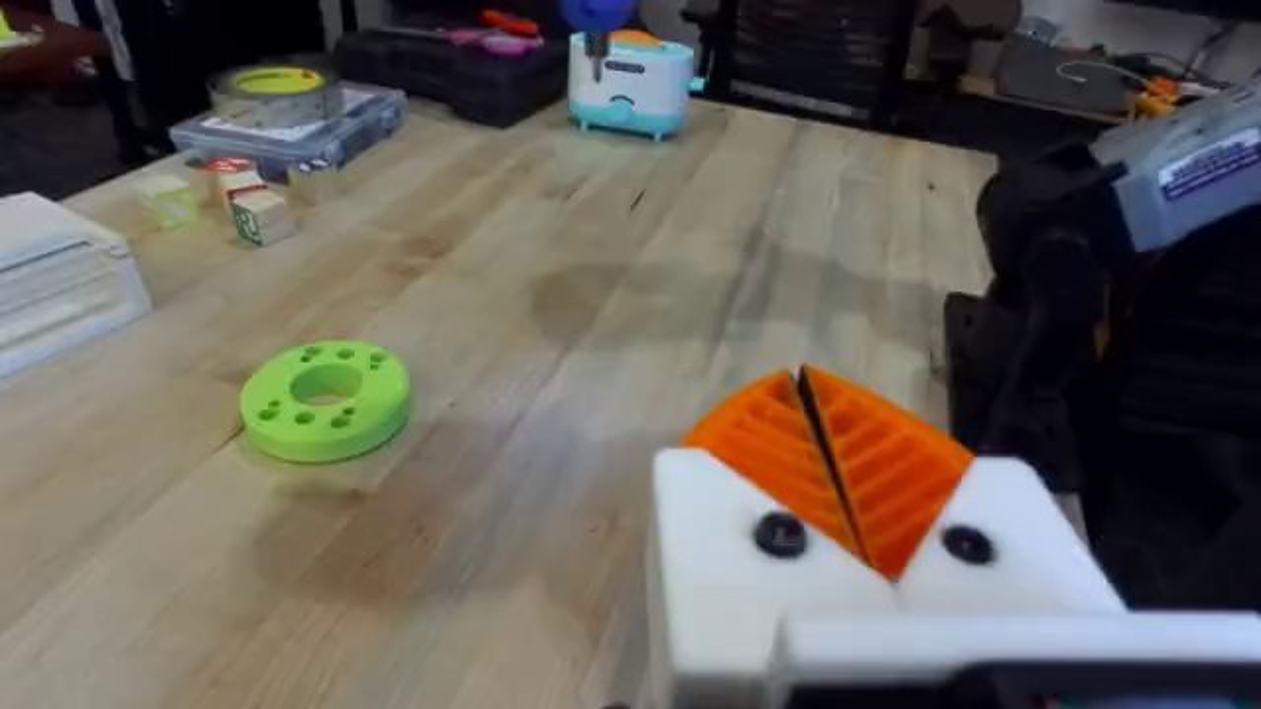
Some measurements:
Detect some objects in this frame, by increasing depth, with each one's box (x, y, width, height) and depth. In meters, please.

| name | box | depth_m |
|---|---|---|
| green plastic ring | [240, 341, 170, 122] | 0.410 |
| white plastic box | [0, 193, 150, 183] | 0.437 |
| wooden letter block | [231, 189, 67, 57] | 0.537 |
| wooden letter block | [136, 175, 63, 53] | 0.549 |
| wooden letter block | [219, 169, 47, 44] | 0.560 |
| wooden letter block | [288, 160, 51, 45] | 0.598 |
| yellow tape roll | [211, 65, 132, 63] | 0.636 |
| clear plastic organizer case | [169, 83, 237, 100] | 0.705 |
| toy toaster | [567, 30, 127, 112] | 0.762 |
| black tool case | [335, 30, 232, 98] | 0.763 |
| black mesh chair | [684, 0, 232, 130] | 1.607 |

